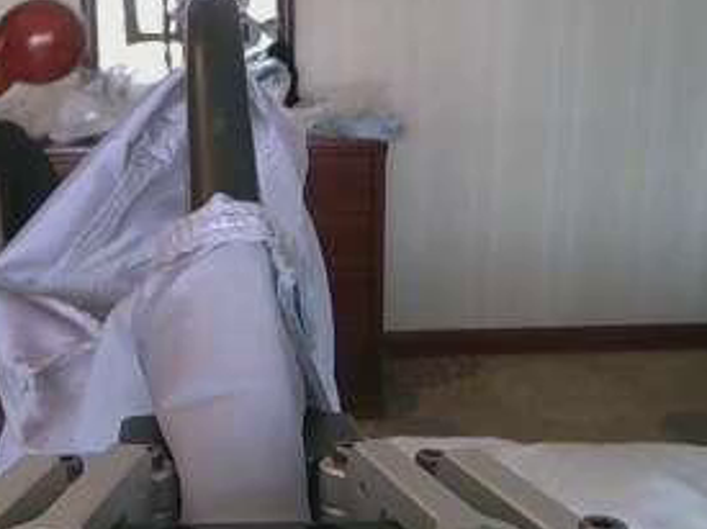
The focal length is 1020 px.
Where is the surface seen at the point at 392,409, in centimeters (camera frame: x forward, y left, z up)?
(337.9, -11.2, -46.6)

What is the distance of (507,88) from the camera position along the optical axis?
3621 mm

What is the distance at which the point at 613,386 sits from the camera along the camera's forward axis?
11.973 ft

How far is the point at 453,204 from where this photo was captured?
371.6cm

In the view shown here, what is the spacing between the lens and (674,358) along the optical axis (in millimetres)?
3900

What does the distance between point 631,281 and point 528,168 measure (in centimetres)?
58.3

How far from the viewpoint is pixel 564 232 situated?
3.809m

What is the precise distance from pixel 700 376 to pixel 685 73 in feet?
3.431

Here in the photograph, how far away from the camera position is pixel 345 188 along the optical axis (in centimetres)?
311.5

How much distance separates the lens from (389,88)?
139.91 inches

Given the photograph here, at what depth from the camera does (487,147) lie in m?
3.673

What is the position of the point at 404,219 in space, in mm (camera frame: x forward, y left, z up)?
(3704, -172, 164)

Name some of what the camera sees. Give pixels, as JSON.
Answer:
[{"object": "hanger", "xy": [214, 101]}]
